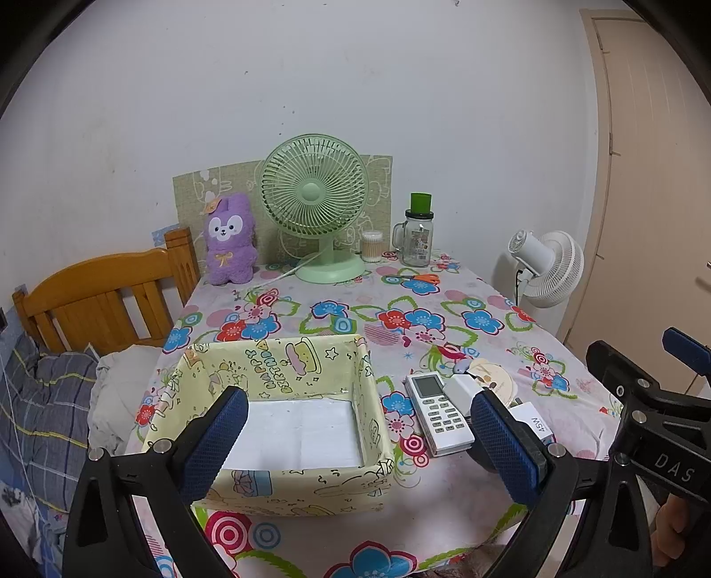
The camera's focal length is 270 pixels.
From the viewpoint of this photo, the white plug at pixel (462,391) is 0.277 m away.
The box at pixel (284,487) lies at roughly 0.150 m from the camera.
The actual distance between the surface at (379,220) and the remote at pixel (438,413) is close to 0.599 m.
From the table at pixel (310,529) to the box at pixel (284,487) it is 0.088 m.
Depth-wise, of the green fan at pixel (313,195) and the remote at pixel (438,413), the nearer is the remote.
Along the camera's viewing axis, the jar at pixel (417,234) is 0.648 m out.
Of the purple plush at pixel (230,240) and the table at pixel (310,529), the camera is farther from the purple plush.
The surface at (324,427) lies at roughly 0.281 m from the camera.
